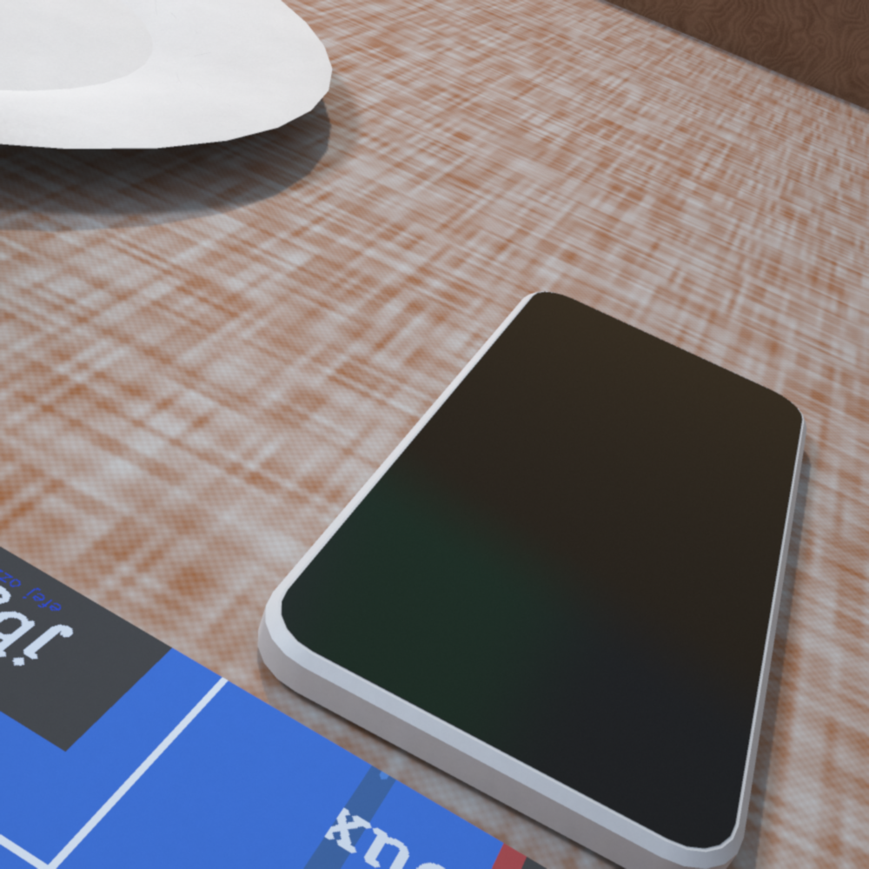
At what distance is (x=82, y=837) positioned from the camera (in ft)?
0.320

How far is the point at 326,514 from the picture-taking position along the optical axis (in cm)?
19.7

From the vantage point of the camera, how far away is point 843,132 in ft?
1.943

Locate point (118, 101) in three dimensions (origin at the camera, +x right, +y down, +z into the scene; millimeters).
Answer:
(-82, -87, 293)

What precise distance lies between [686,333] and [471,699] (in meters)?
0.178

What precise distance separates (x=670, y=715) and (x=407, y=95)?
29.6 cm

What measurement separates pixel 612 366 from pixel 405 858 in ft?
0.560

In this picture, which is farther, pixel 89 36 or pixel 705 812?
pixel 89 36

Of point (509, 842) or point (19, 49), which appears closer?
point (509, 842)

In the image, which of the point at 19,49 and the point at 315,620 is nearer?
the point at 315,620

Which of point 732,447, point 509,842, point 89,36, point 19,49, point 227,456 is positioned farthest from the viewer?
point 89,36

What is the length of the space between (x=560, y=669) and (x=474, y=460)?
5.2 centimetres

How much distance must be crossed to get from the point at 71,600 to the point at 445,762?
6.1 cm

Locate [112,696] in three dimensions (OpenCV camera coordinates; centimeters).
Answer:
(-3.2, 2.6, 11.1)

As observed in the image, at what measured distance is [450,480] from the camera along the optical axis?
7.99 inches

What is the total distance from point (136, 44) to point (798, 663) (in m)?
0.272

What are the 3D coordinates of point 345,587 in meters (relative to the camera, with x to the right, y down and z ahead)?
(-0.014, 0.023, 0.171)

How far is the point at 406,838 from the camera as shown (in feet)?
0.354

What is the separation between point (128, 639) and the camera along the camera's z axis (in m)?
0.117

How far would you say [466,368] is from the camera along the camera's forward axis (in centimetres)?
24.1

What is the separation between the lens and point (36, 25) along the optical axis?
0.338 metres

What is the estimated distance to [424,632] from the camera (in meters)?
0.168

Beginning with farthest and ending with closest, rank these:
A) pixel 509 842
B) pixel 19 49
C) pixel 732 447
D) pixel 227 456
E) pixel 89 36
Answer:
pixel 89 36 → pixel 19 49 → pixel 732 447 → pixel 227 456 → pixel 509 842
